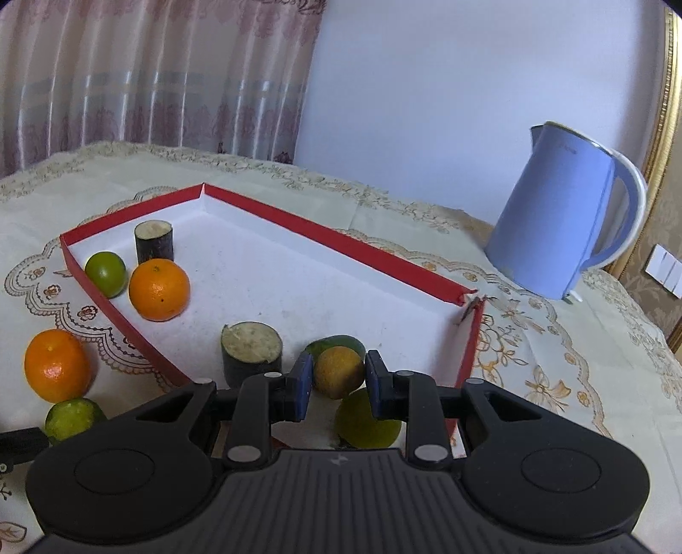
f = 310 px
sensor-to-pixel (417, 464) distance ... 0.054 m
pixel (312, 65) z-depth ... 1.048 m
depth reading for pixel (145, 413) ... 0.067 m
